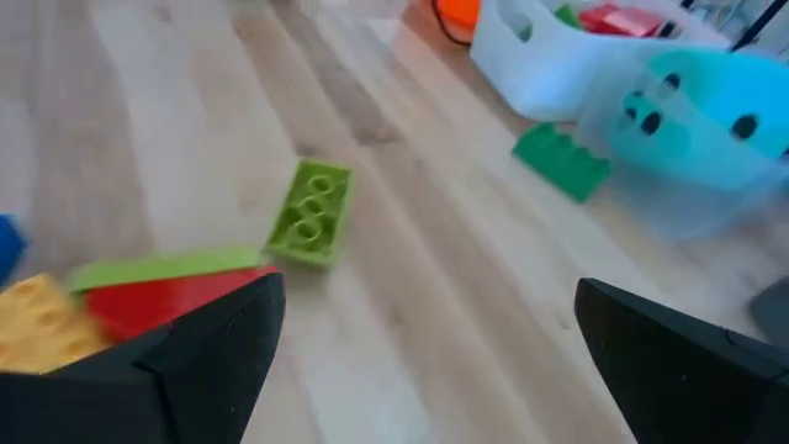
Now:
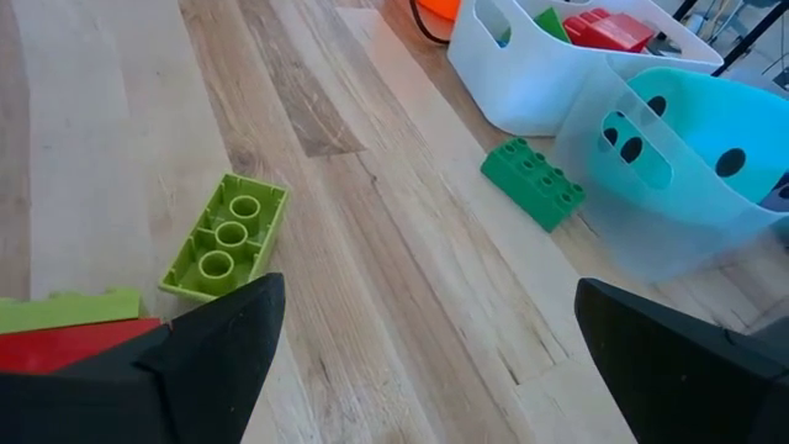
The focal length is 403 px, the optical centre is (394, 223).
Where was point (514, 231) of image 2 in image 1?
[549, 203]
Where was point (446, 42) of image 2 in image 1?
[468, 44]
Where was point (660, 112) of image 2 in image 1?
[675, 87]
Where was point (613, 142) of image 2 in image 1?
[633, 118]
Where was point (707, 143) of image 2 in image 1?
[722, 111]
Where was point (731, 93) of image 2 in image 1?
[742, 64]
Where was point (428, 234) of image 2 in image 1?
[473, 208]
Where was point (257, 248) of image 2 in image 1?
[334, 218]
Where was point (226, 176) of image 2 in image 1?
[301, 161]
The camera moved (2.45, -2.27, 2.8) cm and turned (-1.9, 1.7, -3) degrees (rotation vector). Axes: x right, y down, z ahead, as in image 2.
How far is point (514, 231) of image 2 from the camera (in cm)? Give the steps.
Same point in image 1: (549, 203)
Lens distortion: small
Without the rotation = (549, 203) rotated by (1.9, -1.7, 3) degrees = (537, 198)
Shift in y = 198 - 231 = -33 px
Pixels from centre = 198 - 223 = -25 px
Depth = (focal length * move down - pixels from centre * move ahead) / shift = (403 * (-2.27) - (-25) * 2.8) / (-33) = (-914.81 - (-70)) / (-33) = -844.81 / (-33) = 25.6 cm
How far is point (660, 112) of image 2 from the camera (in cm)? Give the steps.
Same point in image 1: (675, 87)
Lens distortion: small
Without the rotation = (675, 87) rotated by (1.9, -1.7, 3) degrees = (668, 89)
Shift in y = 89 - 112 = -23 px
Pixels from centre = 89 - 223 = -134 px
Depth = (focal length * move down - pixels from centre * move ahead) / shift = (403 * (-2.27) - (-134) * 2.8) / (-23) = (-914.81 - (-375.2)) / (-23) = -539.61 / (-23) = 23.5 cm
